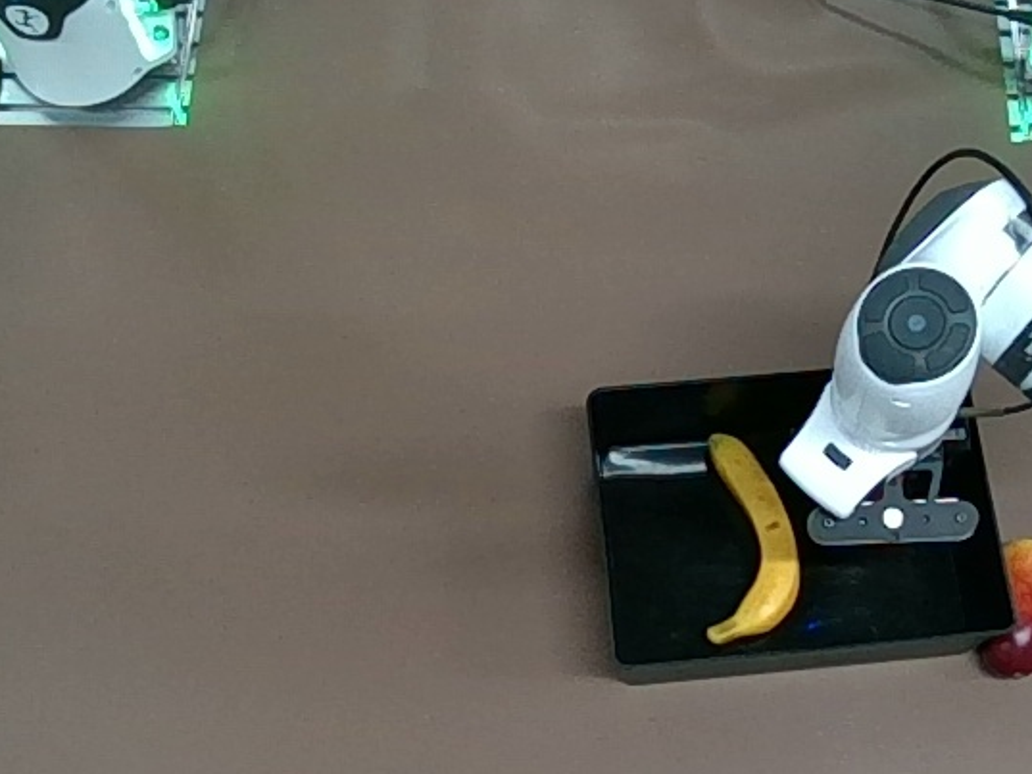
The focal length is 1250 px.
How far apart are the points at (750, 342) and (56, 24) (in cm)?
71.5
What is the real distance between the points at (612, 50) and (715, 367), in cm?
36.6
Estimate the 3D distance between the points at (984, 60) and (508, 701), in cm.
81.6
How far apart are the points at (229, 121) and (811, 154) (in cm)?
58.4
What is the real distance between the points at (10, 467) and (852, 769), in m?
0.79
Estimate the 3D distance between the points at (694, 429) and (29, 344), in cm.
63.1
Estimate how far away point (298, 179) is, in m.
1.24
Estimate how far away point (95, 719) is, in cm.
106.5
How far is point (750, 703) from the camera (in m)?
1.07
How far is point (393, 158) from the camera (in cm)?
124.7
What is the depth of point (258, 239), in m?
1.21
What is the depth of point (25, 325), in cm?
118.7
